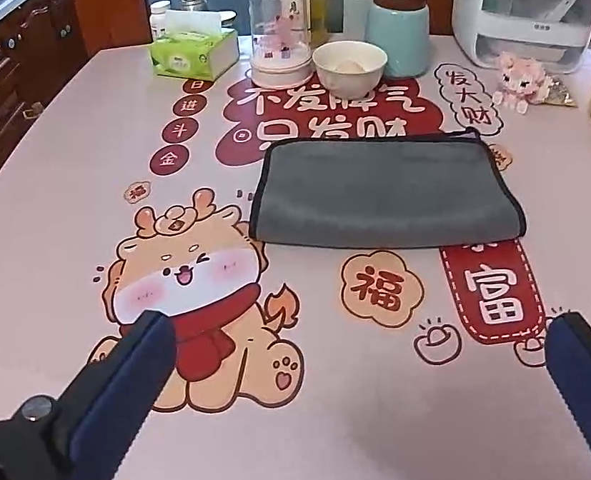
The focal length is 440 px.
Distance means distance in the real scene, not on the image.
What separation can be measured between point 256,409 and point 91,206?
1.106 feet

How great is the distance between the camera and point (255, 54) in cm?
66.5

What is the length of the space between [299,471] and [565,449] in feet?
0.729

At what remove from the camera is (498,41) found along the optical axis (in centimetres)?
64.7

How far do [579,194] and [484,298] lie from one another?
0.229m

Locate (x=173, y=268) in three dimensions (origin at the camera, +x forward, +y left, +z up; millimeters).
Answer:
(452, 129, -31)

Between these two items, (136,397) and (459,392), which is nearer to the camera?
(136,397)

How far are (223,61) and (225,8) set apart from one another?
0.664ft

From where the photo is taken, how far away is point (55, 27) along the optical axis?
5.356 ft

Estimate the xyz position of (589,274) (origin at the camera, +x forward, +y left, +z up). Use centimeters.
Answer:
(40.2, -31.6, -4.6)

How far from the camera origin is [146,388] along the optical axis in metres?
0.095

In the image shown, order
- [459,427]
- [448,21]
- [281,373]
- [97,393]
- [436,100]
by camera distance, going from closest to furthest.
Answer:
[97,393], [459,427], [281,373], [436,100], [448,21]

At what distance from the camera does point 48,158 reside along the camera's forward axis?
0.598 metres

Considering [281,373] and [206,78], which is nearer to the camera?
[281,373]

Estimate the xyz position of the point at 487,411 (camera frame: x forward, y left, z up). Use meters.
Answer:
(0.328, -0.156, -0.151)

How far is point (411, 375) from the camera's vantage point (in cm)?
35.9

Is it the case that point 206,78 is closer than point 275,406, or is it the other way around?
point 275,406

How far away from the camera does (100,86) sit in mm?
731

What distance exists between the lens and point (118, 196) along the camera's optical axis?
530mm

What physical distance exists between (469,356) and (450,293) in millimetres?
70

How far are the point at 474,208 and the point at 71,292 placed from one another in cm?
45.3

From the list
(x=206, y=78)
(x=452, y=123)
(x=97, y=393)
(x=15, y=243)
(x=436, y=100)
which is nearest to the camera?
(x=97, y=393)

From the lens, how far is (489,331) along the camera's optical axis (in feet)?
1.238
